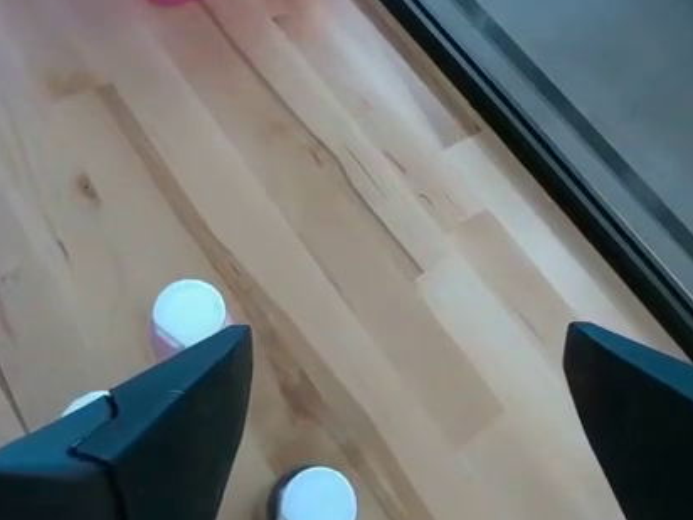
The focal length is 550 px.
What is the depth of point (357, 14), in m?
0.445
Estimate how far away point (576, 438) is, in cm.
33.1
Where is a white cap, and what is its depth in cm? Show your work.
Position in the image: (189, 307)
Endpoints: (155, 328), (221, 295)
Apparent size = √((221 - 155)² + (328 - 295)²) = 74 px
Physical size ≈ 2.7 cm
Distance from the camera = focal length · physical size / apparent size = 550 · 2.7 / 74 = 20.1 cm
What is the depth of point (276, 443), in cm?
28.9
